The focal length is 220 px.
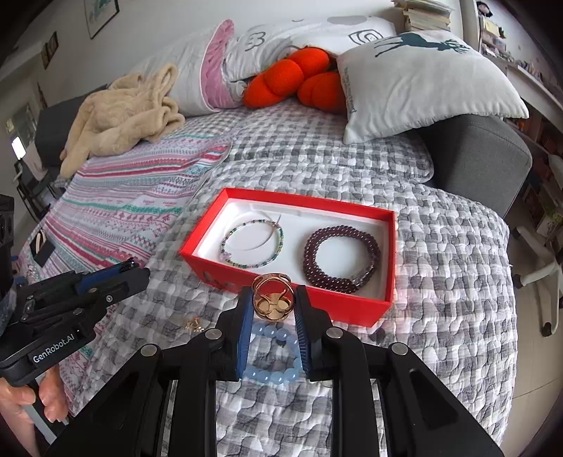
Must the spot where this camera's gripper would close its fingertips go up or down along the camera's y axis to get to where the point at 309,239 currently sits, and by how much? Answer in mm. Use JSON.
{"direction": "up", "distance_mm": 35}

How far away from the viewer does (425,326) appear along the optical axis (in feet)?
0.511

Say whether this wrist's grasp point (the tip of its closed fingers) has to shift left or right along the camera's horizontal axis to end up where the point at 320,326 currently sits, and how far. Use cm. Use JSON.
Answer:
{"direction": "right", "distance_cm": 1.8}

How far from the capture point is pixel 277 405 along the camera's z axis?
138mm

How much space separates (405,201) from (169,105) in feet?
2.788

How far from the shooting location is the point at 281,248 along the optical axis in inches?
7.72

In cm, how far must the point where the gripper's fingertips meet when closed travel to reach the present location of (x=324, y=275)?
5.4

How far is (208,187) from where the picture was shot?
1.158 feet

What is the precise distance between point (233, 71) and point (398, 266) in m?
0.879

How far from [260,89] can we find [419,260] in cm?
65.8

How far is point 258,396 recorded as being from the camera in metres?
0.144

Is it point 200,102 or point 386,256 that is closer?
point 386,256

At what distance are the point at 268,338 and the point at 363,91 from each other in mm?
427

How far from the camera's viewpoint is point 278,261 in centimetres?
19.0

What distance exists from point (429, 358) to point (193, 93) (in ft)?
3.113

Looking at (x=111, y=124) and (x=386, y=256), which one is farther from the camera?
(x=111, y=124)

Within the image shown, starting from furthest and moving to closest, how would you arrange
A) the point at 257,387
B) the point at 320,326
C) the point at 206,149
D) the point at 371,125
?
the point at 206,149 → the point at 371,125 → the point at 257,387 → the point at 320,326

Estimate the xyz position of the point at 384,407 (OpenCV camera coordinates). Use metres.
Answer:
(0.034, 0.054, 0.046)

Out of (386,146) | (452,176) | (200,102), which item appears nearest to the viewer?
(452,176)

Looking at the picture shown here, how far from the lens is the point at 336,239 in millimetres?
192

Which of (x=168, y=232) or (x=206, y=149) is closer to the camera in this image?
(x=168, y=232)

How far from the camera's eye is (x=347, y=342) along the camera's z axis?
7.0 centimetres

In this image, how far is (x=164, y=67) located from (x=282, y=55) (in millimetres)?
471

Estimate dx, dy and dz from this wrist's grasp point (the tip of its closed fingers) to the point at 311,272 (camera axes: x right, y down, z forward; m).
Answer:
(0.029, -0.008, 0.042)

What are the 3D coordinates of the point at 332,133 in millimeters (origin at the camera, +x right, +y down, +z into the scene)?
(133, -241, 446)

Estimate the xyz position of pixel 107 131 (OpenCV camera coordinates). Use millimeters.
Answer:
(-755, -477, 666)

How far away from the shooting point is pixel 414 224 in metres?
0.233
